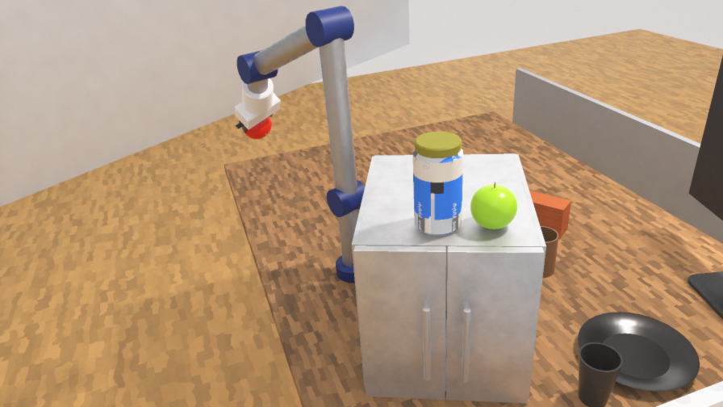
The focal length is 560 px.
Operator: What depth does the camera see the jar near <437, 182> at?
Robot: Its depth is about 807 mm.
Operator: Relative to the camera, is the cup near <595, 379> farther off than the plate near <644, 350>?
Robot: No
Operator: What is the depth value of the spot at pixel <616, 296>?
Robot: Roughly 1179 mm.
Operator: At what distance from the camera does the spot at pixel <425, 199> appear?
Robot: About 829 mm from the camera.
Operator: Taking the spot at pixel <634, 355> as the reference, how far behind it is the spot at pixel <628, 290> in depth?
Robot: Roughly 167 mm.
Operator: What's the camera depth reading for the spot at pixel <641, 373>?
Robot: About 990 mm from the camera.
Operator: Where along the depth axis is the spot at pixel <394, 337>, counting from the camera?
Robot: 912 mm.
